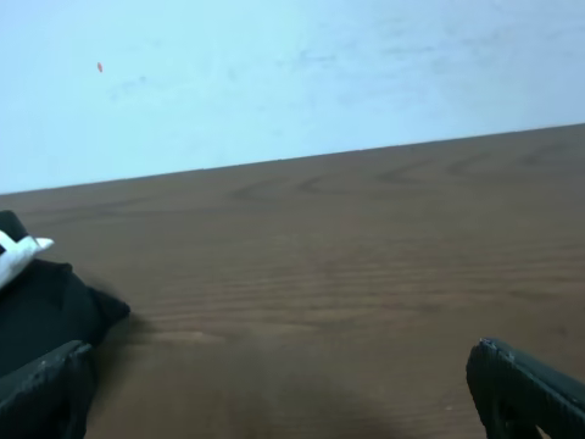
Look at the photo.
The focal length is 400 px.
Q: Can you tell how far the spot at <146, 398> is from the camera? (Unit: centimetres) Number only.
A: 28.1
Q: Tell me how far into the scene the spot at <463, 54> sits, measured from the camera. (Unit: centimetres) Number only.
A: 55.3
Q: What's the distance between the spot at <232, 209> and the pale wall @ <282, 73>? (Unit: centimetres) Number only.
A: 20.3
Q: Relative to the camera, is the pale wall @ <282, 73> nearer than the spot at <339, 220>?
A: No
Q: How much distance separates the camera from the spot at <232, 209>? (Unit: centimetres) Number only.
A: 50.0
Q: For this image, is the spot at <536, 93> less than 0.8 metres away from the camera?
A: Yes
